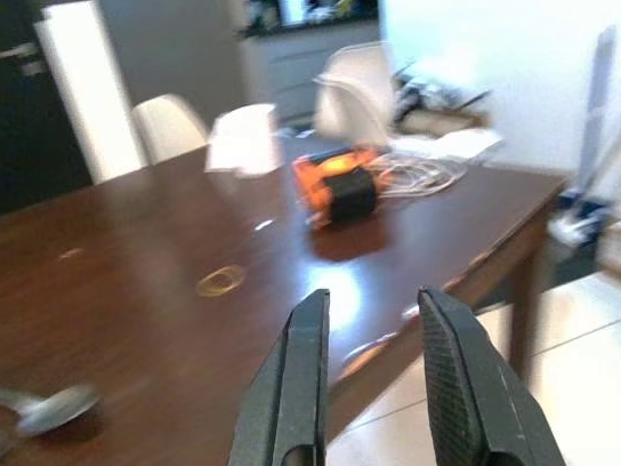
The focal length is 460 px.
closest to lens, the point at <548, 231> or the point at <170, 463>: the point at <170, 463>
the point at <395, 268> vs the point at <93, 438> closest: the point at <93, 438>
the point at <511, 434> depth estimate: 0.066 m
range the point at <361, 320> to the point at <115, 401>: 0.216 m
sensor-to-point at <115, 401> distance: 0.373 m
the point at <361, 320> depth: 0.424 m
